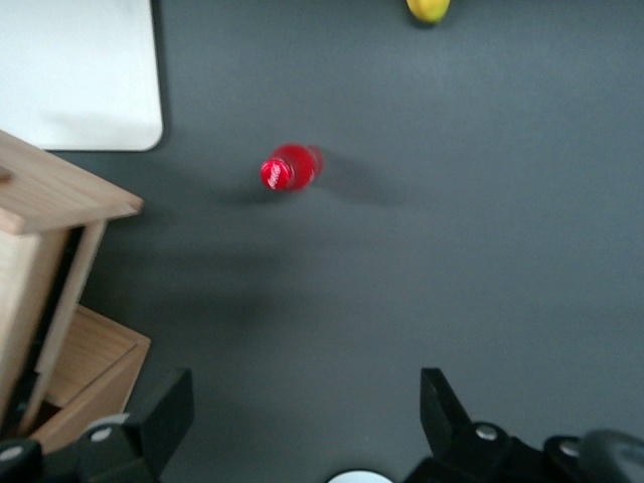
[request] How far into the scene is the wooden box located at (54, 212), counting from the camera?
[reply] Approximately 297 mm.
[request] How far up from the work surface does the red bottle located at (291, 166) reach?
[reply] Approximately 150 mm.
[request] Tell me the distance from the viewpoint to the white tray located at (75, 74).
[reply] Approximately 516 mm.
